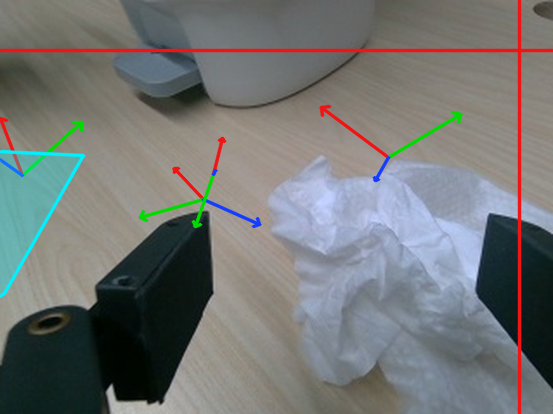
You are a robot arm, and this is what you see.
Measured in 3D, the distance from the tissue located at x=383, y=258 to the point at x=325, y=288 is 3.1 cm.
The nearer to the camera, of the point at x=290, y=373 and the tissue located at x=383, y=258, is the tissue located at x=383, y=258.
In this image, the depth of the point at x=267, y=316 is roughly 16.8 cm.
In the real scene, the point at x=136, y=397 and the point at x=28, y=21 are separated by 50.1 cm, point to point.
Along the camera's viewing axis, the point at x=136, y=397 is 7.0 cm out.
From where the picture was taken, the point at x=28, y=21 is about 43.5 cm away.
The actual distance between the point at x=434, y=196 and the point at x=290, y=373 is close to 10.2 cm.
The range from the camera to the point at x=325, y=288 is 14.2 cm.
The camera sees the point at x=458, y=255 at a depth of 13.9 cm.
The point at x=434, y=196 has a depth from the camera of 17.4 cm.
